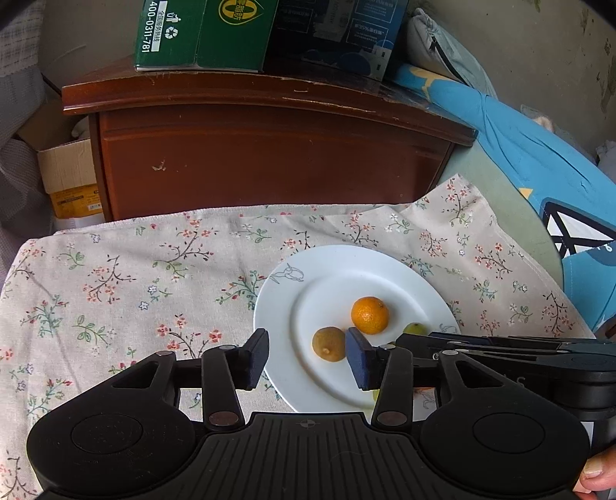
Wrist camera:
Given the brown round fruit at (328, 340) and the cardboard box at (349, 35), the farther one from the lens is the cardboard box.
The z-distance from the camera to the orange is 24 cm.
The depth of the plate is 26 cm.
